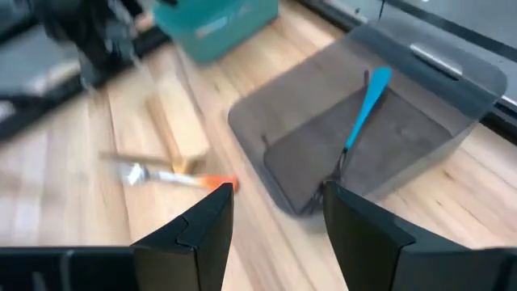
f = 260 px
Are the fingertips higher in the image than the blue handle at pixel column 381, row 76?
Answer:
Nope.
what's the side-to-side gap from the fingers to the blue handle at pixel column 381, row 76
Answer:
About 0.130 meters to the right, I think.
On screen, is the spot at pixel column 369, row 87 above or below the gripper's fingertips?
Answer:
In the picture, the spot at pixel column 369, row 87 is above the gripper's fingertips.
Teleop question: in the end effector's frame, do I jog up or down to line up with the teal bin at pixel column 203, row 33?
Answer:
Go up.
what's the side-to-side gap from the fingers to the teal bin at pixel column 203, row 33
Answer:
About 0.092 meters to the left, I think.
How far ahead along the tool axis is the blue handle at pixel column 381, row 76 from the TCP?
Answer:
The blue handle at pixel column 381, row 76 is 0.209 meters ahead.
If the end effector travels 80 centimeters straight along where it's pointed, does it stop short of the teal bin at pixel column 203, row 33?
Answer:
Nope.
